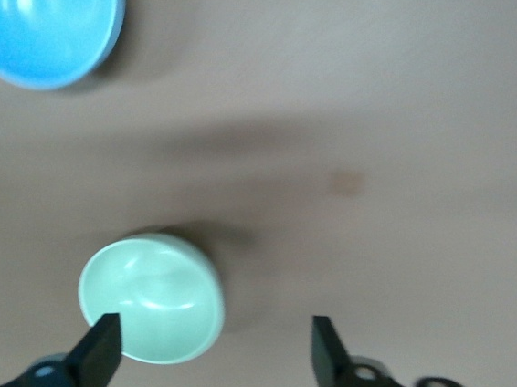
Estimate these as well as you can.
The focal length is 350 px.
(1) The blue bowl at (37,30) within 420 millimeters of the fingers' ends? (yes/no)
Solution: yes
